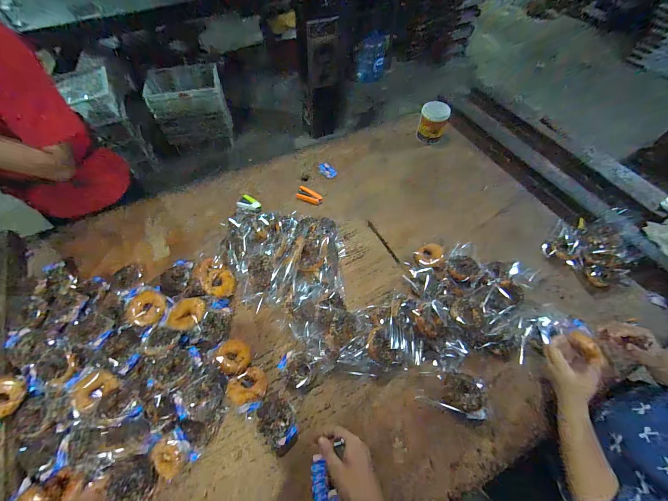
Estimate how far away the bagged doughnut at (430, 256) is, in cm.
96.4
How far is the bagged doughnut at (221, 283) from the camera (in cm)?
88.3
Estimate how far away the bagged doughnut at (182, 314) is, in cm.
79.8
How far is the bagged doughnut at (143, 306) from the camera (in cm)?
81.0
